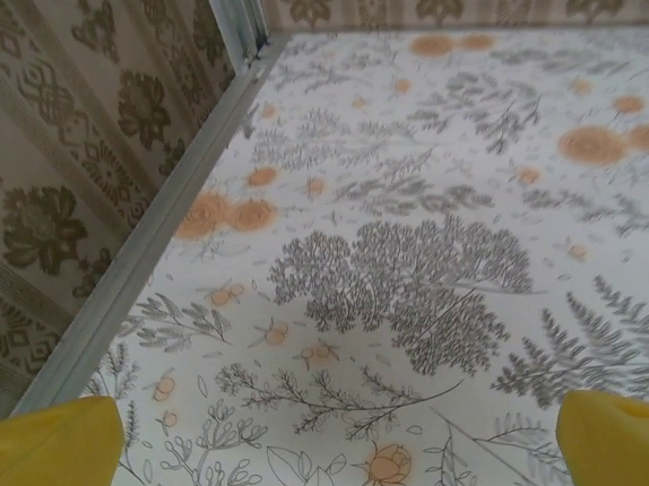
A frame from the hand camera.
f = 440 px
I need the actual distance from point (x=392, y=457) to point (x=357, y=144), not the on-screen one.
9.0 inches
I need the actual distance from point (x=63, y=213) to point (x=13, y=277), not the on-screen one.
2.3 inches
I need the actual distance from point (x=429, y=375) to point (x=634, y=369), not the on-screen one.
3.9 inches
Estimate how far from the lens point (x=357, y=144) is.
Around 13.6 inches.
